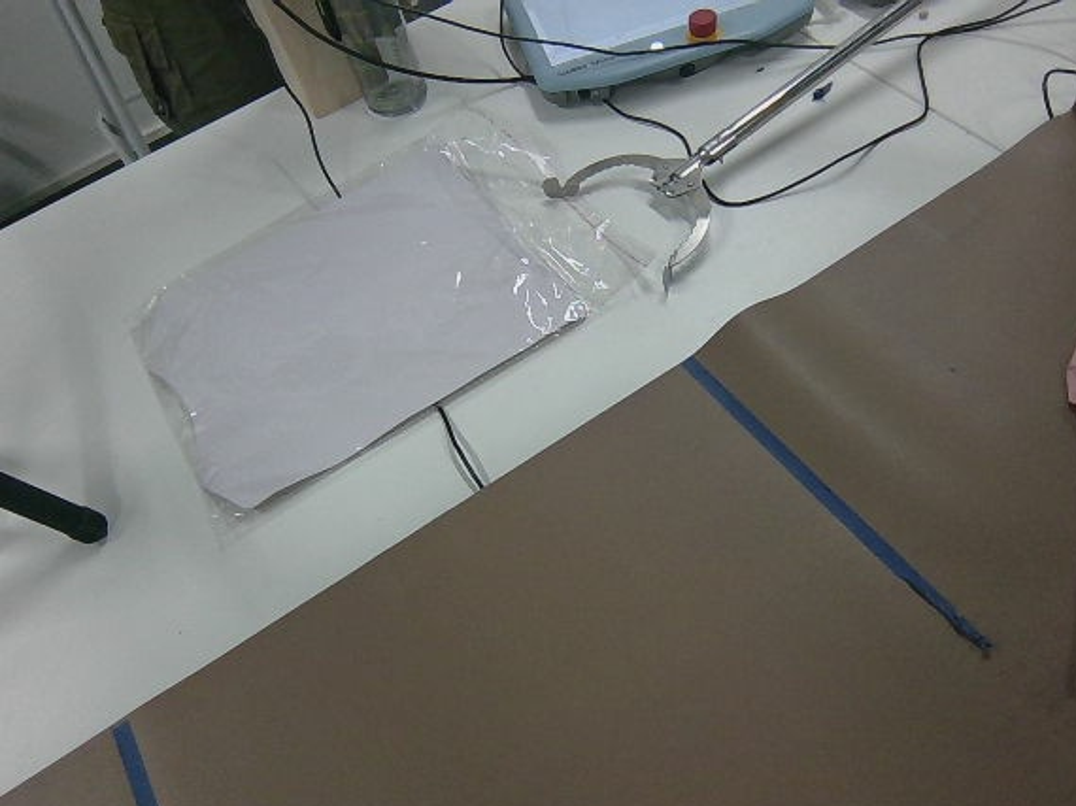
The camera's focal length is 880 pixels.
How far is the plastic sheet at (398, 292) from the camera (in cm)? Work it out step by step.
Actual size ≈ 38.0 cm
Edges: (187, 411), (557, 203)
Apparent size = sqrt((557 - 187)^2 + (411 - 203)^2) = 424 px
Distance from the camera = focal length * actual size / apparent size = 880 * 38.0 / 424 = 78.9 cm
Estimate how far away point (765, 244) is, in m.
0.77
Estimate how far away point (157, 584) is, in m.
0.66
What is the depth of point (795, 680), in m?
0.46
